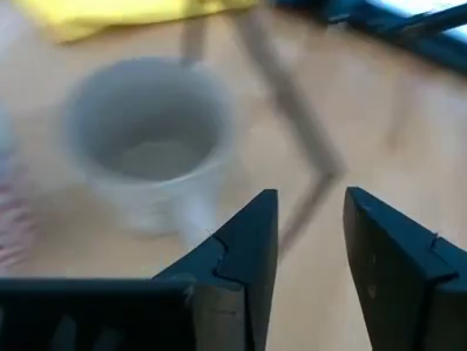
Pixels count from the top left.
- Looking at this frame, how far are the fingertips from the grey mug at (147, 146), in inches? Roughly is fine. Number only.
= 9
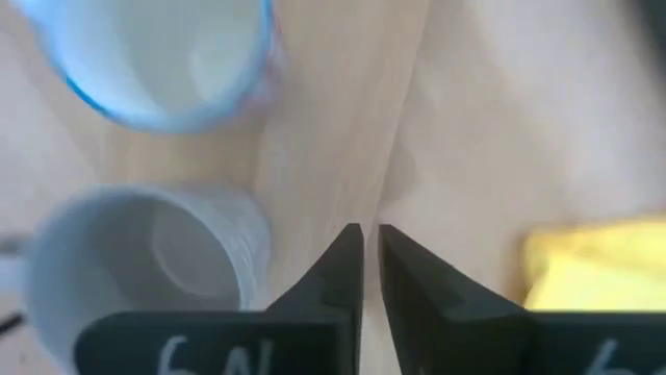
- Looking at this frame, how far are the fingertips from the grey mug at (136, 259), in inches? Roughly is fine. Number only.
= 7
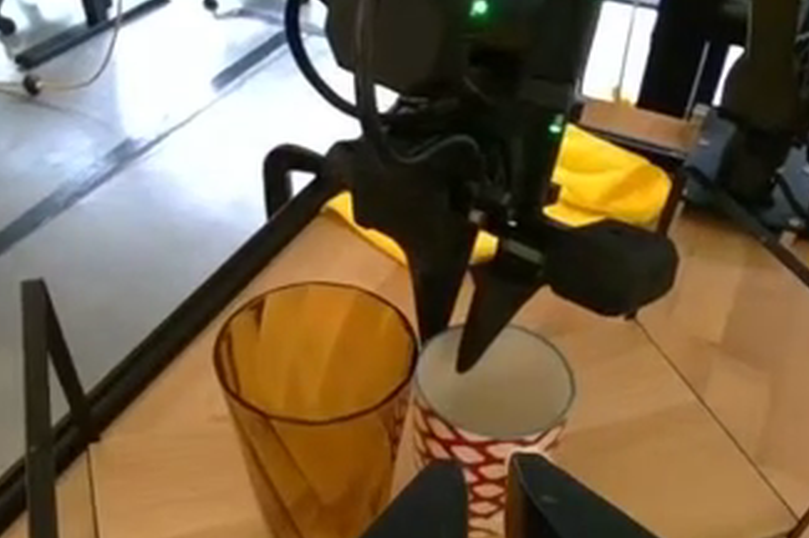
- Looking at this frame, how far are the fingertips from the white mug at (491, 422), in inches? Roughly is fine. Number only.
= 12
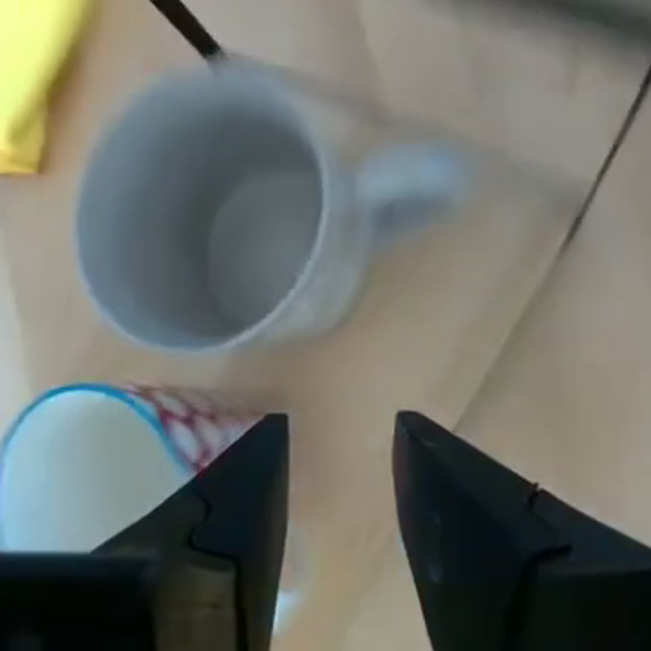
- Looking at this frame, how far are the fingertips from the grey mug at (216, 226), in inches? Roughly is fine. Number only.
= 8
